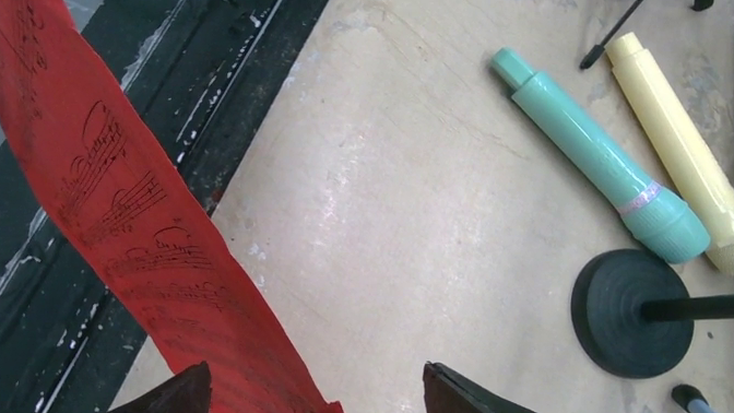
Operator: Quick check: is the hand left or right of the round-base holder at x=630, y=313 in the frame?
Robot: Left
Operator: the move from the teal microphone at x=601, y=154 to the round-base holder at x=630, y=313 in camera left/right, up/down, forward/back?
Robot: 2.2 cm right, 13.1 cm down, 0.5 cm back
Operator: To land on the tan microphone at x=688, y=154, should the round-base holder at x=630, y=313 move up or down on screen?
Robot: Up
